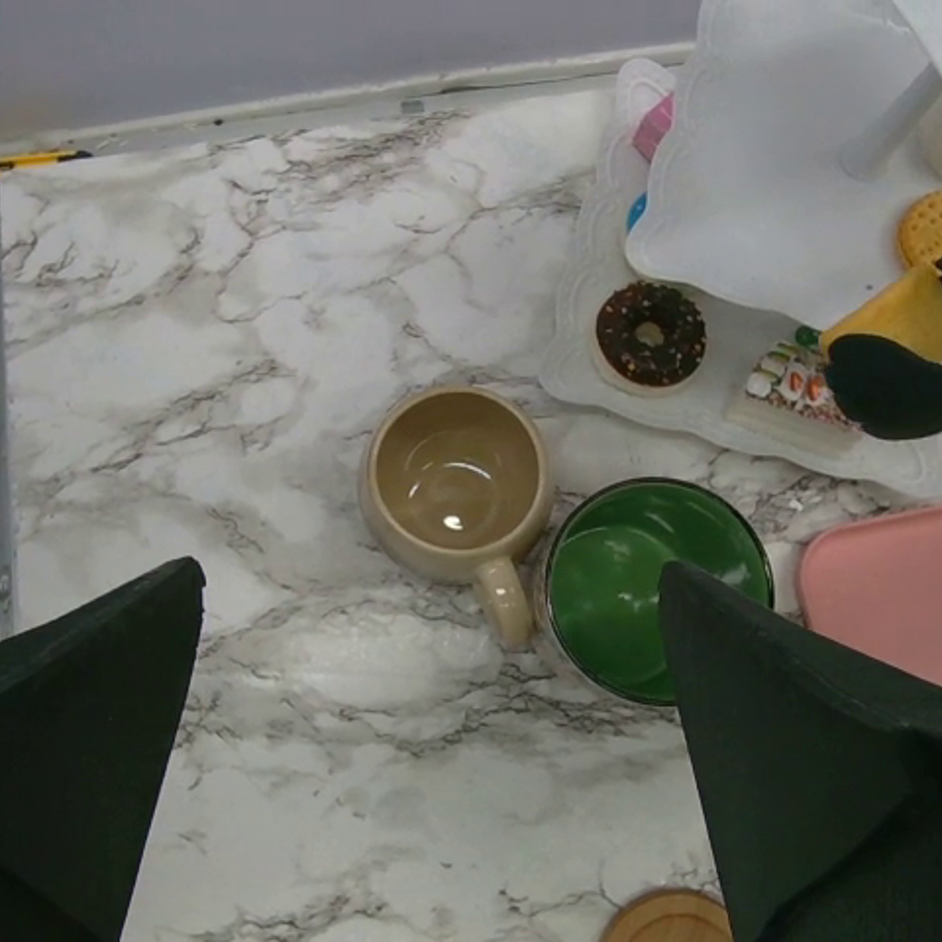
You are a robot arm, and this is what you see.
In a mirror-image copy of the picture, is the beige mug near (454, 491) farther left than the green-inside mug near (603, 564)?
Answer:
no
Viewed upside down, would the yellow biscuit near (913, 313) look lower in the photo than the beige mug near (454, 491)?
Answer:
yes
If the camera's view of one object were obstructed by the other after lining them up, which would be getting obstructed, the beige mug near (454, 491) or the yellow biscuit?
Answer:
the beige mug
If the yellow biscuit and the beige mug near (454, 491) swapped places, would the yellow biscuit look bigger to the camera afterward?
Answer:
no
Which way would you flick the green-inside mug near (603, 564), left or right from the camera's view, to shrink its gap to the yellow biscuit?
Answer:
right
If you stood where the camera is, facing the same way, which way, left or right, would you turn your head to look straight at the yellow biscuit?
Answer:
right
